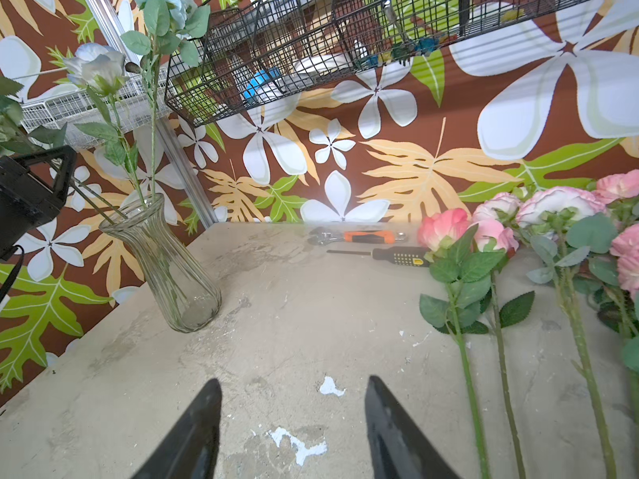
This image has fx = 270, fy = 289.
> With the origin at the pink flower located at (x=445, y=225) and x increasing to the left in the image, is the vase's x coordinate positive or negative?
positive
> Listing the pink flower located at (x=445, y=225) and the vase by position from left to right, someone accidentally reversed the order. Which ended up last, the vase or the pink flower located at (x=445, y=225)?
the vase
